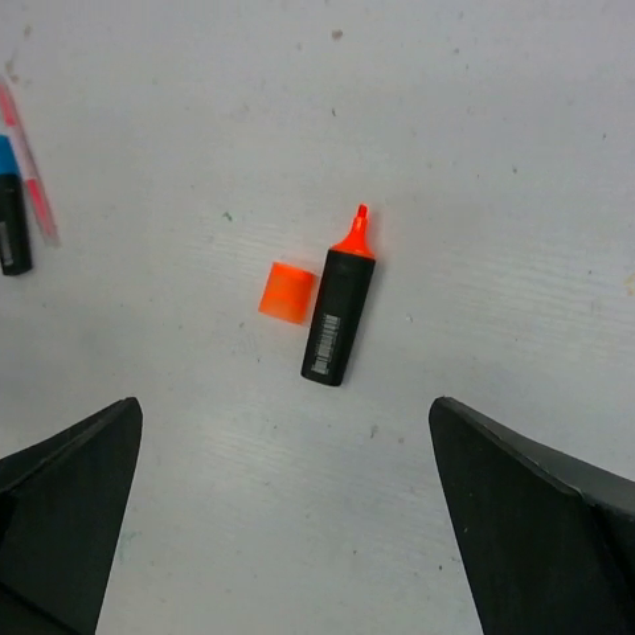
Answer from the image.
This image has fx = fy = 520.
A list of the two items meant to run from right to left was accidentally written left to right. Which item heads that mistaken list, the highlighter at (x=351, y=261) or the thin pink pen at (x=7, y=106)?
The thin pink pen.
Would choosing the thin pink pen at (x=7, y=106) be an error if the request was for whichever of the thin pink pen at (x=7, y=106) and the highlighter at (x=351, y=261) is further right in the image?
Yes.
